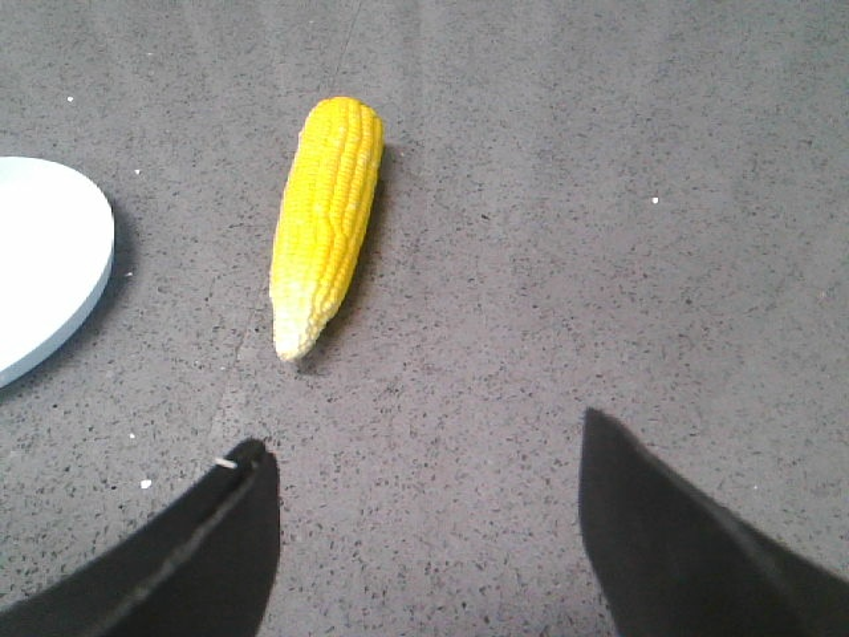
[request] Distance and direction, both horizontal and vertical, from the gripper's aim to the corn @ 328,193? No need to be exact. Reply in plain English.
[reply] The alignment correction needed for the corn @ 328,193 in the gripper's own frame is 5 cm to the left and 0 cm up.
[request] how far sideways is the plate @ 57,226 from the tool tip
No need to be exact. Reply in plain English.
[reply] The side-to-side move that centers the gripper on the plate @ 57,226 is 22 cm to the left.
[request] Along the tool's pointing axis, how far past the tip is the corn @ 328,193? No need to be exact. Reply in plain English.
[reply] The along-axis distance from the fingertips to the corn @ 328,193 works out to 26 cm.
[request] How far past the fingertips, in the pointing direction, is the plate @ 57,226? No need to be exact. Reply in plain English.
[reply] The forward offset of the plate @ 57,226 from the gripper's fingertips along the gripper's axis is 29 cm.
